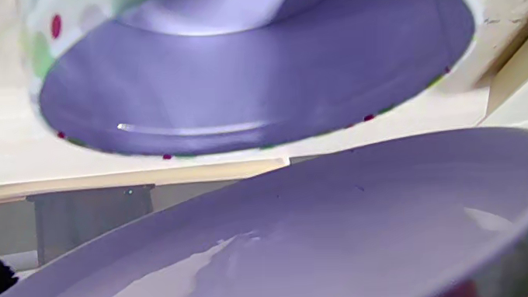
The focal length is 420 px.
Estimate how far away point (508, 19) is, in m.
0.26
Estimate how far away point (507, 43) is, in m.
0.29
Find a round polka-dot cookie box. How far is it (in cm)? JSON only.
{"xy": [249, 33], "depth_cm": 19.0}
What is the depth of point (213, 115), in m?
0.19
